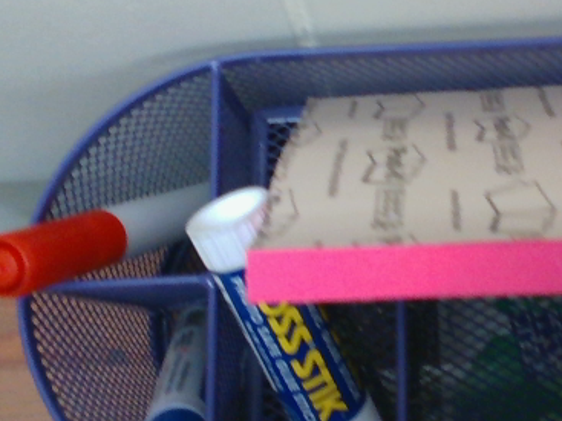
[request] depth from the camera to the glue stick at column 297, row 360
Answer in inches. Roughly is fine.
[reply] About 8in.
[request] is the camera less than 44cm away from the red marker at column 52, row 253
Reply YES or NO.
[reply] YES.
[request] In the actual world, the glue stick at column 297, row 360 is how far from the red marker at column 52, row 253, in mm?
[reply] My estimate is 59mm.
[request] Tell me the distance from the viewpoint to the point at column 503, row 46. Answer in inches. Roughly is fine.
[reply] That's 8in.
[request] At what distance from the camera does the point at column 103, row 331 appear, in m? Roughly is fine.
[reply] Roughly 0.26m from the viewpoint.
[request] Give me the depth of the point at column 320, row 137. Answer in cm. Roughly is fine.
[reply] It's about 22cm away.
